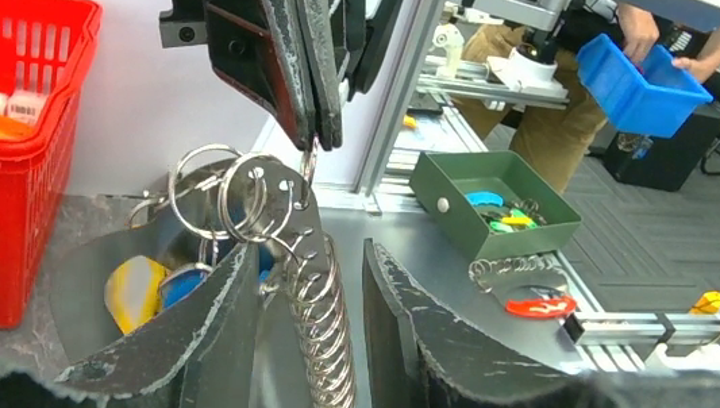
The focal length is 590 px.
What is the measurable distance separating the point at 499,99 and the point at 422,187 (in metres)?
0.528

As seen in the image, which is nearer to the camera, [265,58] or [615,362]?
[265,58]

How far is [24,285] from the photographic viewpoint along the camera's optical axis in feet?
1.712

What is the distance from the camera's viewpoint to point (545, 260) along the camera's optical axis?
897 millimetres

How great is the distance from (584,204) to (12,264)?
2721 mm

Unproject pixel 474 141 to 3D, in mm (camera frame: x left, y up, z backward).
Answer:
(-222, 124, -1155)

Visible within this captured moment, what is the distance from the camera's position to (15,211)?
447mm

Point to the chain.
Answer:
[326,338]

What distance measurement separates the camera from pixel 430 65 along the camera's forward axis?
1291mm

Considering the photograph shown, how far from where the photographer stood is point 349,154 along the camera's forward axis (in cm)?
87.5

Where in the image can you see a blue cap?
(183, 284)

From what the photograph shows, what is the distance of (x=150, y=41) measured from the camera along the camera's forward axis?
0.684 metres

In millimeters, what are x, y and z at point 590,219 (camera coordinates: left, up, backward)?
(-1049, -68, -2748)

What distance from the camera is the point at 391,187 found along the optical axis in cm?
95.1

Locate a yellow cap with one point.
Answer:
(130, 293)

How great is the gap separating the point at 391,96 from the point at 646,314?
1.501ft

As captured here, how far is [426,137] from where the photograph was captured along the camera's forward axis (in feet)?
3.613

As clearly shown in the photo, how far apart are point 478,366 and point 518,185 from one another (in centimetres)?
96.7

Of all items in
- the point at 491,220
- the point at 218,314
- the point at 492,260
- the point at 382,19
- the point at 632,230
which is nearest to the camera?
the point at 218,314

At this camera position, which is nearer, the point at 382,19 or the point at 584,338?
the point at 382,19
